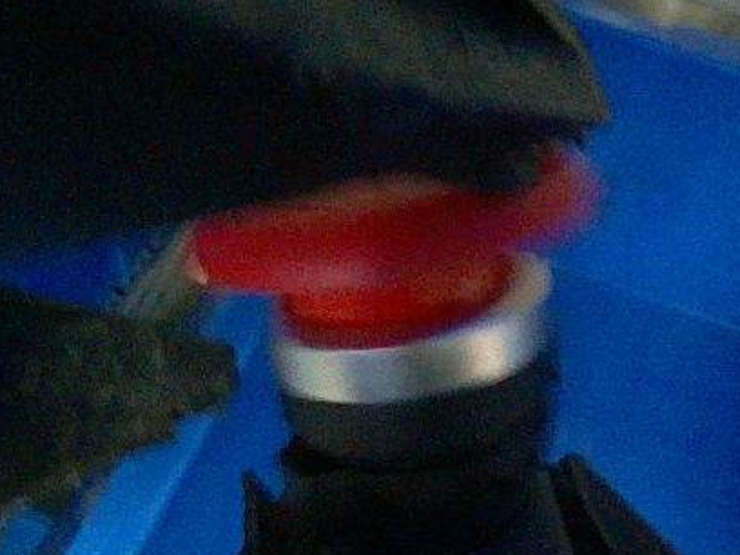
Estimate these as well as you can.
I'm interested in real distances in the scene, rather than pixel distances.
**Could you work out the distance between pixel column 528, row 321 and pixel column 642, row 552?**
About 2.7 cm apart.

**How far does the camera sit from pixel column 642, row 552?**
It's about 7.3 cm away.

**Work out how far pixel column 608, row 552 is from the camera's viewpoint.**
7.4 cm from the camera.

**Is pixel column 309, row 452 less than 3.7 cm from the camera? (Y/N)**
N.

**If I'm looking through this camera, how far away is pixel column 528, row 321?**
The camera is 7.4 cm from pixel column 528, row 321.

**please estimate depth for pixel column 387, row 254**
Maybe 6.3 cm.

